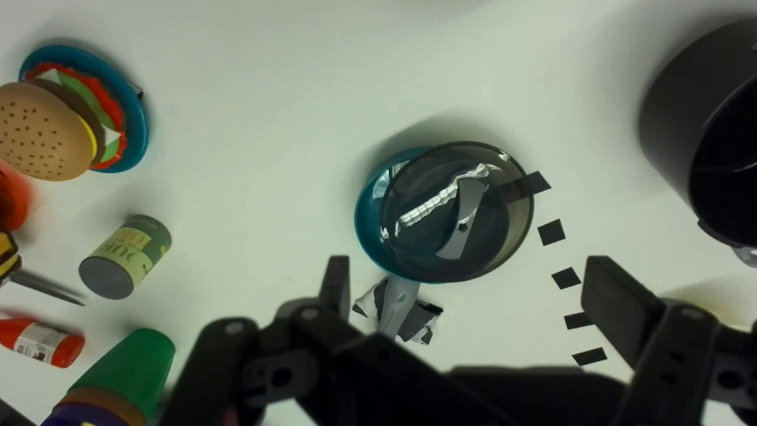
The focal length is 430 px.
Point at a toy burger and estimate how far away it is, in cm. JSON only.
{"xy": [72, 110], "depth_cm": 28.3}
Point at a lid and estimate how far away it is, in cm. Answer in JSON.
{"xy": [458, 200], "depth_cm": 28.8}
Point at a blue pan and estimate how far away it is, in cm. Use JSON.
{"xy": [69, 57], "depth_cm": 30.3}
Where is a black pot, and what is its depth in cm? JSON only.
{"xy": [698, 123], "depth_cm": 20.8}
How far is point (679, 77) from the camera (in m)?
0.239
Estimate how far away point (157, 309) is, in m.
0.444
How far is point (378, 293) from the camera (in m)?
0.390
